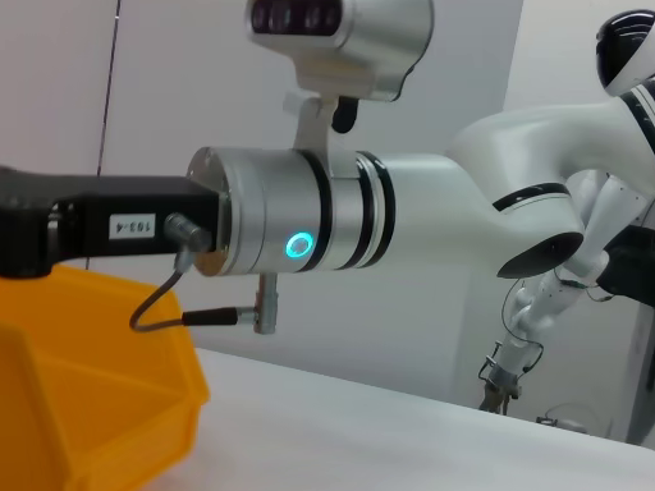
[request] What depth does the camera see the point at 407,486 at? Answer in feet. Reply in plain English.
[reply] Maybe 1.8 ft.
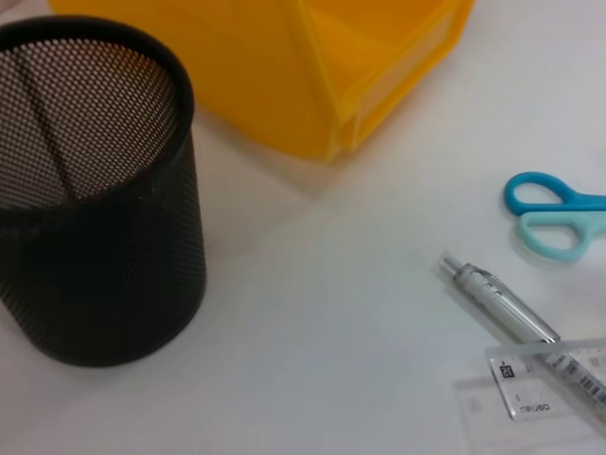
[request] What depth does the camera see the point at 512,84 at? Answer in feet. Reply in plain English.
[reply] Maybe 1.1 ft.
